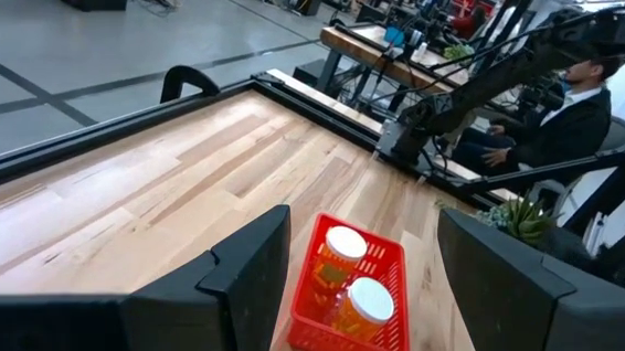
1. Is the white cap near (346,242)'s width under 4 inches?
Yes
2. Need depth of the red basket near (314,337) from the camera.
Approx. 12.5 inches
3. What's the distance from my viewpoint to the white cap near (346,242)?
Approx. 15.2 inches
